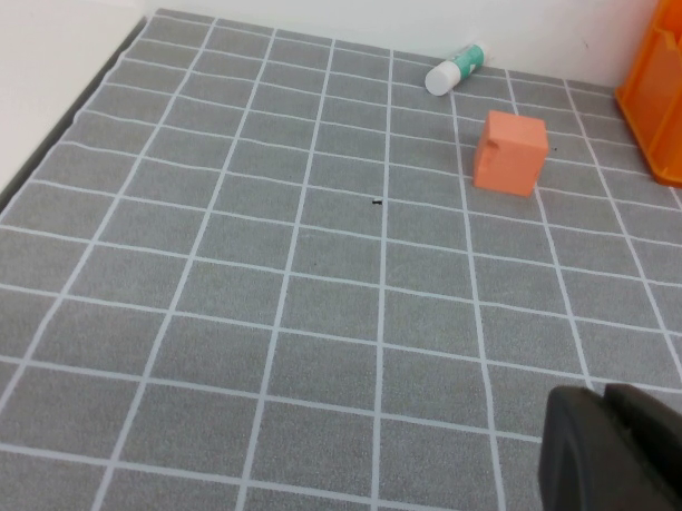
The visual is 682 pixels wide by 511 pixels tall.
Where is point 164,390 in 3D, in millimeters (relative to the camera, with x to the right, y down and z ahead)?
(-72, 55, 275)

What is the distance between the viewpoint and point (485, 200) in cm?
41.1

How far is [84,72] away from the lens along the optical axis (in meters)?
0.466

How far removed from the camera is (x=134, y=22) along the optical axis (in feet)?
1.773

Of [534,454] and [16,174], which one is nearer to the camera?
[534,454]

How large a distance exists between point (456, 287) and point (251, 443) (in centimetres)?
14.1

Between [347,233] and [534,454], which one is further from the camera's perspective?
[347,233]

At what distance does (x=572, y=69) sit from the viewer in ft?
1.783

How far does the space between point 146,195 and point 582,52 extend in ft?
1.182

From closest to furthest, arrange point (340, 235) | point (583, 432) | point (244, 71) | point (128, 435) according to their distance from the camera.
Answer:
point (583, 432)
point (128, 435)
point (340, 235)
point (244, 71)

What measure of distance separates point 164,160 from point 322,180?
0.308ft

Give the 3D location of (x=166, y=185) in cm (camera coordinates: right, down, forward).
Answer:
(-9.8, -4.0, 37.9)

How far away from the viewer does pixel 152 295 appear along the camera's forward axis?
0.314 metres

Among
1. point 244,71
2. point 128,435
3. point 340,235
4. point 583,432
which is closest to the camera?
point 583,432

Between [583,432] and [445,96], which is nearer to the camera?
[583,432]

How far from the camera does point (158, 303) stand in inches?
12.22

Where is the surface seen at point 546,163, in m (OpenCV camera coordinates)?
(0.137, -0.062, 0.452)

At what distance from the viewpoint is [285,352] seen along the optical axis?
0.300m

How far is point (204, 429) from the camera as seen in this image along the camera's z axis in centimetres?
26.4

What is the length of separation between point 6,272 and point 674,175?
0.395 m

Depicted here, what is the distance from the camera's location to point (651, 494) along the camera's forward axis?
0.255ft

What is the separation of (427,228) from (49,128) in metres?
0.235

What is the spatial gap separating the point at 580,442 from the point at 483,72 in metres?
0.487
